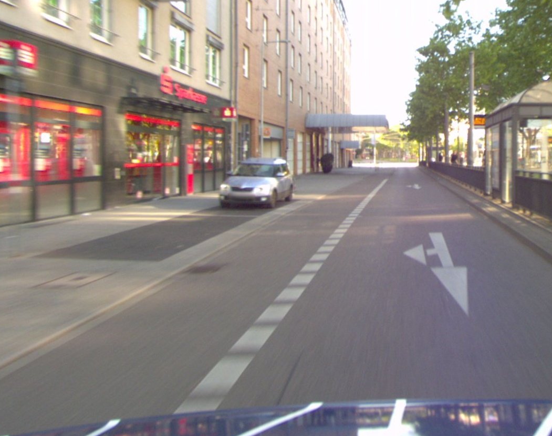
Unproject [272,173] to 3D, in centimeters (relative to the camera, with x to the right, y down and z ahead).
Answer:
(8, -155, 1702)

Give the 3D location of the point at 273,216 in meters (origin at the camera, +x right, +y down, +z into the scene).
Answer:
(0.10, -0.07, 14.32)

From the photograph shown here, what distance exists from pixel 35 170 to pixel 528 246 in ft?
37.1

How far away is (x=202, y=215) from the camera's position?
14586 mm

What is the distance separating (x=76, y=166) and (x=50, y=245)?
459 cm

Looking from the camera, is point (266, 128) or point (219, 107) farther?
point (266, 128)

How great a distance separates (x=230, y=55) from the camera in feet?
78.9

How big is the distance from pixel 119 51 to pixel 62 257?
8.14 meters

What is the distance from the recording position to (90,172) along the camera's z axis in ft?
50.0

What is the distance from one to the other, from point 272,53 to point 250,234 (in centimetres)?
2307

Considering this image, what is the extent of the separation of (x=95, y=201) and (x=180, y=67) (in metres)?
7.28

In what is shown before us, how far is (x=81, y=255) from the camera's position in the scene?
9.61m

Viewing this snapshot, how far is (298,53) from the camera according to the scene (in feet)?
128

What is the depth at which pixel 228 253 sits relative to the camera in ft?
31.4

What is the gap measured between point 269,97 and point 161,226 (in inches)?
794

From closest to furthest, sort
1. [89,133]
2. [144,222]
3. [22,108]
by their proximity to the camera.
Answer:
[22,108]
[144,222]
[89,133]

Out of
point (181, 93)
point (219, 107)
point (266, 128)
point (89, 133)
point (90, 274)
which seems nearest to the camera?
point (90, 274)

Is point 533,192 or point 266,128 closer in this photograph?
point 533,192

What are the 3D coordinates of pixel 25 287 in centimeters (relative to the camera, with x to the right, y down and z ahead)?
(-309, 85, 754)

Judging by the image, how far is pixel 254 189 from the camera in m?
14.9

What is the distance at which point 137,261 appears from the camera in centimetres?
899

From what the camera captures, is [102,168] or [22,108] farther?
[102,168]

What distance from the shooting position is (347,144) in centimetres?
6947
